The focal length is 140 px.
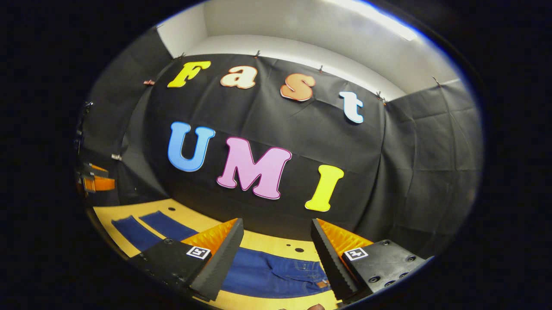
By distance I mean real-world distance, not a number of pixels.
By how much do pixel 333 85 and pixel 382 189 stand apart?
884 millimetres

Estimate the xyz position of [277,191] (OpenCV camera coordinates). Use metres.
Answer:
(0.006, 0.205, 0.736)

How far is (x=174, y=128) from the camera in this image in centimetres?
70.0

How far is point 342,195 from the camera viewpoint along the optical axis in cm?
74.5

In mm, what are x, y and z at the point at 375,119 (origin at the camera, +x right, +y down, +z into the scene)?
(706, -315, 764)

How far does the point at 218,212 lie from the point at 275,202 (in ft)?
1.23

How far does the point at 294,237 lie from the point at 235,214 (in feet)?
1.34

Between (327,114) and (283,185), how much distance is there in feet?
1.78

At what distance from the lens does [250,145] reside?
73.9 centimetres

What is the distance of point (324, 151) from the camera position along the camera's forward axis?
2.446 feet

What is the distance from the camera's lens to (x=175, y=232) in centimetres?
43.9

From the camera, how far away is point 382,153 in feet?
2.50

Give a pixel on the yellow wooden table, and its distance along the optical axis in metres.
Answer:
(258, 241), 0.639 metres

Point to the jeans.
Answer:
(276, 273)

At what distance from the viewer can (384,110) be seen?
0.79 metres

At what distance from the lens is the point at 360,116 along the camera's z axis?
30.23 inches
